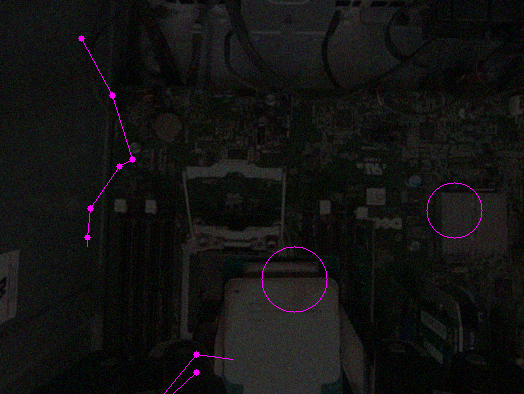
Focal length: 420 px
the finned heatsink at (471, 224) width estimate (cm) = 4.6
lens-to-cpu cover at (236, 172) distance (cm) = 28.8
